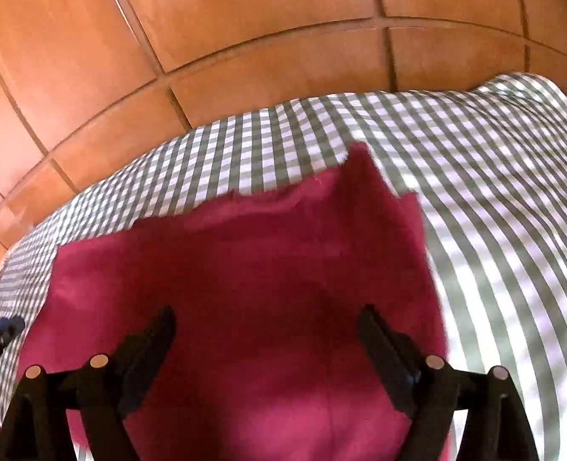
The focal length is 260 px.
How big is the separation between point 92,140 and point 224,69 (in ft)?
1.114

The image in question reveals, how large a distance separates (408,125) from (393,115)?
1.09 inches

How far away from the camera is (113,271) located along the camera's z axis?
238mm

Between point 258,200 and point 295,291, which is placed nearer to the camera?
point 295,291

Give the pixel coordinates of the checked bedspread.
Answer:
[498,211]

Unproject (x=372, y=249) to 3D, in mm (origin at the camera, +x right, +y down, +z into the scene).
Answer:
(61, 13, 170)

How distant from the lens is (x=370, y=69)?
15.18 inches

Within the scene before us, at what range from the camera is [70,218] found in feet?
1.415

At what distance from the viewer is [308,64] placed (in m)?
0.381

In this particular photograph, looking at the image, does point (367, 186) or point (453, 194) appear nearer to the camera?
point (367, 186)

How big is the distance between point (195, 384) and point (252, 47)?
46.3 centimetres

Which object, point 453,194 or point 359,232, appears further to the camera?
point 453,194

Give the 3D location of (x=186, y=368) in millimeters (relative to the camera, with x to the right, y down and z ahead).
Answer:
(-68, 99, 157)

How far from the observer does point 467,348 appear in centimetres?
13.0

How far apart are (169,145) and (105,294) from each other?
30.8 cm

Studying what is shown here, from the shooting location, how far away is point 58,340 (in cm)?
19.8

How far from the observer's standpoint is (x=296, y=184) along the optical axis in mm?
238

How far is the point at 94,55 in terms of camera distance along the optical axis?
1.000 feet
